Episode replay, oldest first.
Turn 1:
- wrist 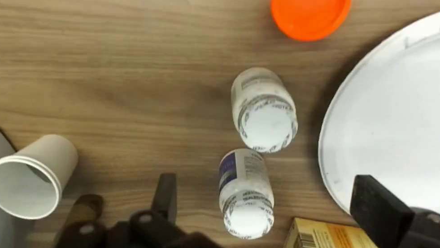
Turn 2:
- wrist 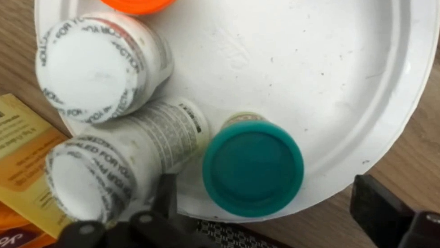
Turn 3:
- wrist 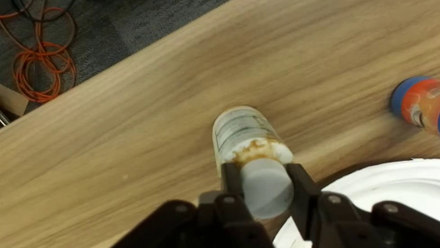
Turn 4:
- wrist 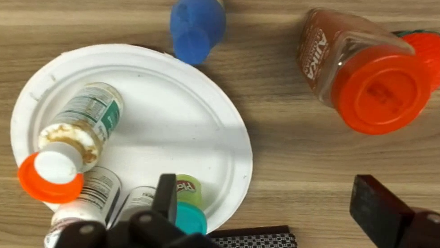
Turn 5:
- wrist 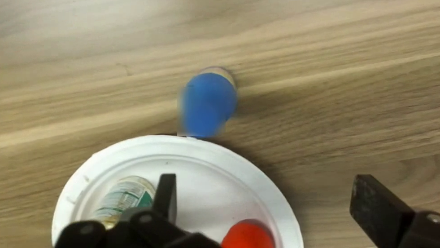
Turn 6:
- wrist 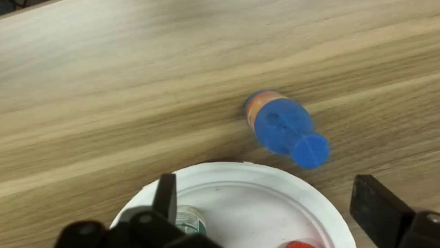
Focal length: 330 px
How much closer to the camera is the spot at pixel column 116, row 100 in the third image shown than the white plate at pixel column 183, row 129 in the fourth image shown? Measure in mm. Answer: 67
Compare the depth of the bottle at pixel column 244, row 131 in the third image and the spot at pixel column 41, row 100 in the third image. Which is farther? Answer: spot at pixel column 41, row 100 in the third image
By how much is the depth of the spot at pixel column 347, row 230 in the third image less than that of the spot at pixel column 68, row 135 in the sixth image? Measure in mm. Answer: 154
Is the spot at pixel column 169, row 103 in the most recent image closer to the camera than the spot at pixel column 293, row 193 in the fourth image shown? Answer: Yes.
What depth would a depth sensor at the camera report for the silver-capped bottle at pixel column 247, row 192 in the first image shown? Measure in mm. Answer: 256
